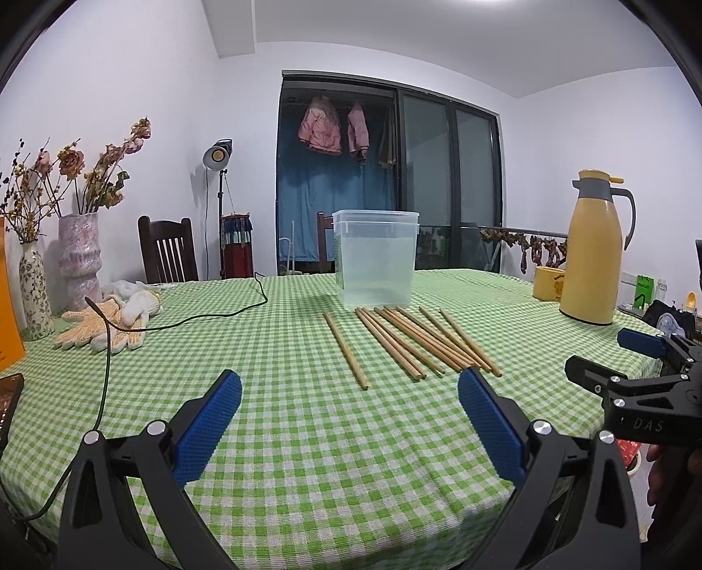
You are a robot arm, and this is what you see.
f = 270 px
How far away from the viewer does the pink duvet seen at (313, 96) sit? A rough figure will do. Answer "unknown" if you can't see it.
unknown
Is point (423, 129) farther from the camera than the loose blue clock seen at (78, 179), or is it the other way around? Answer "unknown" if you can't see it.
unknown
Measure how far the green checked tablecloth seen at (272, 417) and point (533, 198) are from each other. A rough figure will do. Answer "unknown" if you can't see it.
3.2 meters
